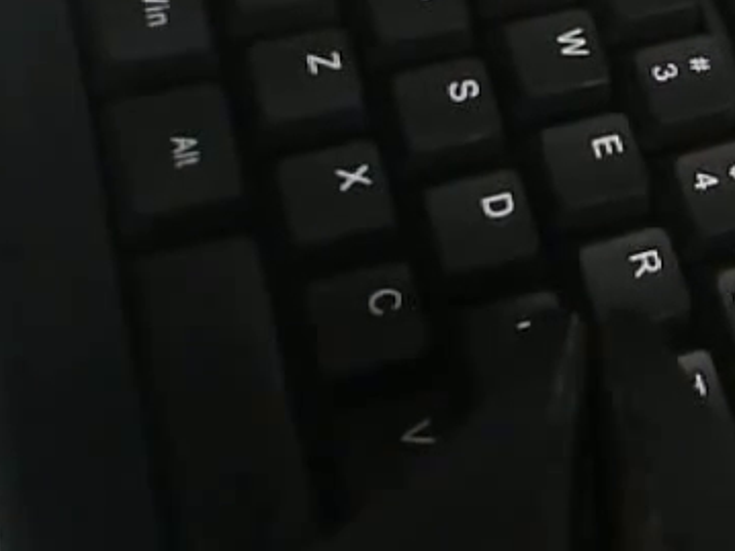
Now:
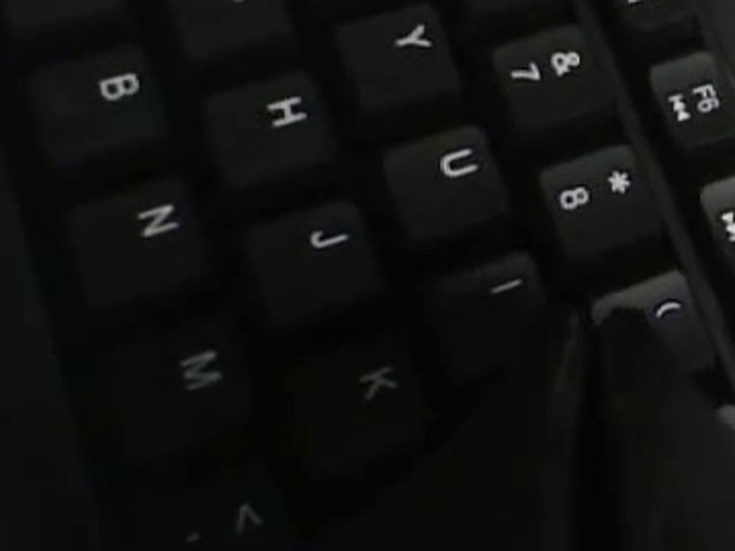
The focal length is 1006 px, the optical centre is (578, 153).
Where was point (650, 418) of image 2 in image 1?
on the gripper
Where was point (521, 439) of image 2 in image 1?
on the gripper
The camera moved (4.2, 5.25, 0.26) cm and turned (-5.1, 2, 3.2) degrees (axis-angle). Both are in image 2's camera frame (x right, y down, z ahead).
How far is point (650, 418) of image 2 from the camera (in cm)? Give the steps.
In image 1: it moves with the camera, so can't triangulate
Depth ≈ 8.8 cm
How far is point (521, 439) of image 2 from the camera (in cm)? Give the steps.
In image 1: it moves with the camera, so can't triangulate
Depth ≈ 8.4 cm
